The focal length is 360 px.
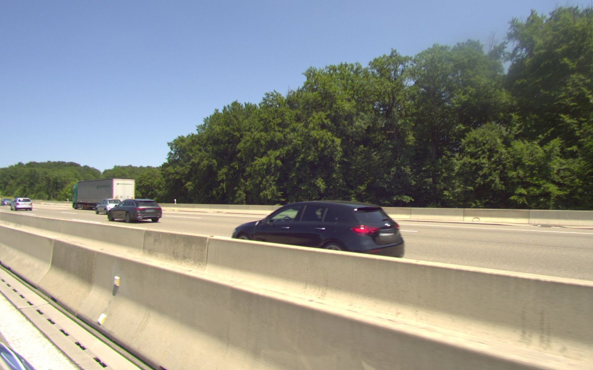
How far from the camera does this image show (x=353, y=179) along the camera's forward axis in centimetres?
5598

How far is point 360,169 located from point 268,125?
17.2 metres

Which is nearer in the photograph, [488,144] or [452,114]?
[488,144]

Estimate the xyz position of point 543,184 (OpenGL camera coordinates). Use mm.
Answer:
(23632, 90, -33617)

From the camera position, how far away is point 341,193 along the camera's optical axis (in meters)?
58.0

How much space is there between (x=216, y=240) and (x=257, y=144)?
4889cm

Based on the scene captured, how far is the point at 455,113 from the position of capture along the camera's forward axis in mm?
50570

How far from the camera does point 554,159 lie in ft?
110

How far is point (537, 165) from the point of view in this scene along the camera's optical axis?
3423 cm

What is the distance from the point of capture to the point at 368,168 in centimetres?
5536

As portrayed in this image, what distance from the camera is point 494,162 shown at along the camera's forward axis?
37.0 metres

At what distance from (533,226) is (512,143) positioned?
920 inches

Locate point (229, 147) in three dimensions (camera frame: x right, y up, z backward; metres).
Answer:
(-13.71, 7.43, -74.77)

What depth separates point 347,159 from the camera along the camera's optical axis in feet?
183

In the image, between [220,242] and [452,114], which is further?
[452,114]

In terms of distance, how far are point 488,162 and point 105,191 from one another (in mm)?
44366

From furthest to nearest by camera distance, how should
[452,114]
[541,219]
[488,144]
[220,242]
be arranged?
[452,114]
[488,144]
[541,219]
[220,242]

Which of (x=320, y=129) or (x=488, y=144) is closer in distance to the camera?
(x=488, y=144)

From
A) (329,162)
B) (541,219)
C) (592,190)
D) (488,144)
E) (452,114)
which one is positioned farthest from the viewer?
(452,114)

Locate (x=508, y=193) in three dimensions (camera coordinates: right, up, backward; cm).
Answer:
(2170, -85, -3605)

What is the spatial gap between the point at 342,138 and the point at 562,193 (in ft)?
105

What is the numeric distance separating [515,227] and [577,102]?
2673 centimetres

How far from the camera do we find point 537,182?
3383 centimetres
